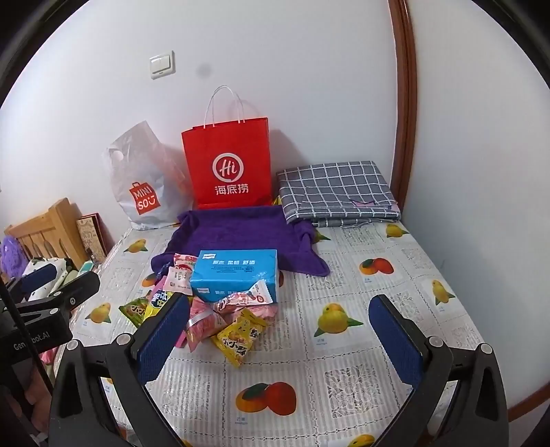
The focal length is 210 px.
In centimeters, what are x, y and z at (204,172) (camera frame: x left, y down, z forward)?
(20.6, -16.8, 54.1)

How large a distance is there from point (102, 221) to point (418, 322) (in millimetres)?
1178

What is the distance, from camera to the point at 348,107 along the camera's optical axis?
1.890ft

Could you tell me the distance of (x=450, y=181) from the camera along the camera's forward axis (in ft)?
1.487

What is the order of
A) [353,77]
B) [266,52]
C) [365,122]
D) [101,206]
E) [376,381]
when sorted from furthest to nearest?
[101,206], [365,122], [353,77], [266,52], [376,381]

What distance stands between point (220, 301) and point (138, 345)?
30.8 centimetres

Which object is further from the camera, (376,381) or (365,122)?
(365,122)

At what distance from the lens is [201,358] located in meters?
0.277

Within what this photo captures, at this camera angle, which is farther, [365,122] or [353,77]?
[365,122]

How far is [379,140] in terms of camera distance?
641 millimetres

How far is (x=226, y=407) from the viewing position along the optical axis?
21.4 centimetres

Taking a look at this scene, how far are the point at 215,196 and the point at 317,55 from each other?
1.800 ft

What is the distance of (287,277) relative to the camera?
425mm

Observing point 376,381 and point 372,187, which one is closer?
point 376,381

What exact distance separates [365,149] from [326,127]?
162 millimetres

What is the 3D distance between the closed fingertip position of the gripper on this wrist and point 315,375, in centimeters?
21.6

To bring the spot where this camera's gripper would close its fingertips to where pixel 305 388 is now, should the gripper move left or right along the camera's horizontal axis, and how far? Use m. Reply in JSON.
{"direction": "right", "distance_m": 0.035}

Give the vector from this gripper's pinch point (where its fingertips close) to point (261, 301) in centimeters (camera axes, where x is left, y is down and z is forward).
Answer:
(3.0, 7.1, 19.6)

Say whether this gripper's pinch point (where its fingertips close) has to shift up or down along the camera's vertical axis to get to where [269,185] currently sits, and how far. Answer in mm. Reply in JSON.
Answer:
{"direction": "up", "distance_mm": 171}

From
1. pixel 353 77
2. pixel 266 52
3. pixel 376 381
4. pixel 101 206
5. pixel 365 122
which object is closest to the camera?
pixel 376 381

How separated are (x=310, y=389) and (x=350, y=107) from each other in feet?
2.434

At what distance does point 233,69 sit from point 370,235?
0.630 m

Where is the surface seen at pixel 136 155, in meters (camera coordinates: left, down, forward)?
(0.373, -0.204, 0.434)

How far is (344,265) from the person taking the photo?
1.448 feet

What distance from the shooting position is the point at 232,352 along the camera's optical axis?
0.268 meters

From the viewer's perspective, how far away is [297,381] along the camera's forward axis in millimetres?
248

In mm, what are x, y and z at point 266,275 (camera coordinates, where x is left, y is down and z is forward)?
(21, 70, 353)
